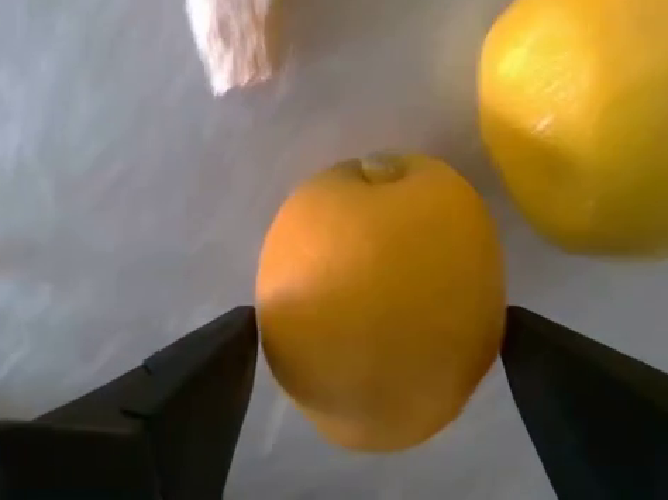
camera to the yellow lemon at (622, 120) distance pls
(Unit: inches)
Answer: 2.9 in.
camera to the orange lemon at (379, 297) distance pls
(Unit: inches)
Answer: 3.3 in.
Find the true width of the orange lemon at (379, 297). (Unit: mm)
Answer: Approximately 51 mm.
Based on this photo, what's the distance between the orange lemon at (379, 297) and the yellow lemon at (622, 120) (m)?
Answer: Around 0.050 m.
